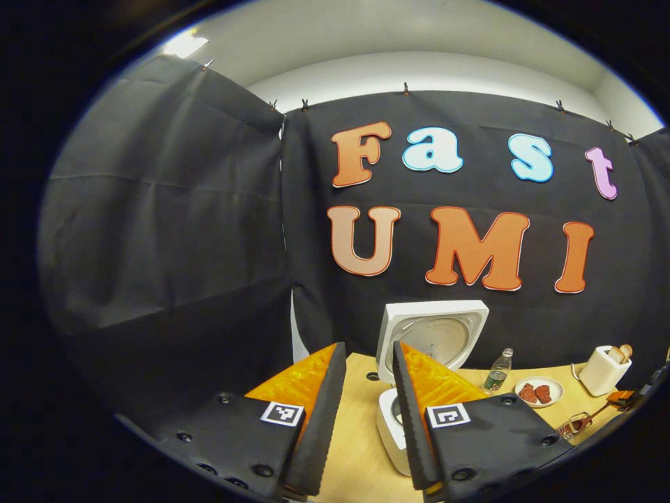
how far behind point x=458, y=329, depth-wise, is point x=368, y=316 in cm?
Approximately 51.4 centimetres.
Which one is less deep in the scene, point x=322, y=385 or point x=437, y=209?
Point x=322, y=385.
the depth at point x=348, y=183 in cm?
Approximately 86.2 centimetres.
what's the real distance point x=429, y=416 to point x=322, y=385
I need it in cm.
Approximately 5.4 centimetres.
